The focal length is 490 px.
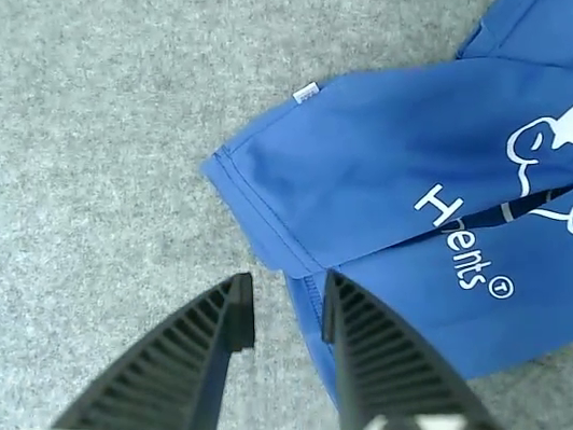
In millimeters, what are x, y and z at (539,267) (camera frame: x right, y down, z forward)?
(131, 27, 261)

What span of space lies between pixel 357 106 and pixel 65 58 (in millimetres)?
156

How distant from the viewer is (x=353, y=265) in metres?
0.26

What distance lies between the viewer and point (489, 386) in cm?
27.6

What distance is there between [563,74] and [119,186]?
0.779 ft

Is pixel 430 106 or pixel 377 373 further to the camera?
pixel 430 106

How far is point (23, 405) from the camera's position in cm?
27.3

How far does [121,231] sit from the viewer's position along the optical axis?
0.26 metres

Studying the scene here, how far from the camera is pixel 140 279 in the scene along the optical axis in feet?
0.87

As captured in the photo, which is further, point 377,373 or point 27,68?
point 27,68

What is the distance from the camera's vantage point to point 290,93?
258mm

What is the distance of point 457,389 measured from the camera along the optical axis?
0.290 ft

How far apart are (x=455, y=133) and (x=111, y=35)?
0.612 feet

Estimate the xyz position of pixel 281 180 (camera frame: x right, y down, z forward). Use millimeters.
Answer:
(-3, -18, 260)

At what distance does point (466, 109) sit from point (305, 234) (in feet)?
0.34

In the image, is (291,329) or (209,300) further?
(291,329)

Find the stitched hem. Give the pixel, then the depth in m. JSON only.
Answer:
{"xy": [262, 219], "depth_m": 0.263}

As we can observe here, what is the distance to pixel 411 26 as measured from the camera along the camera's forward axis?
0.26 m
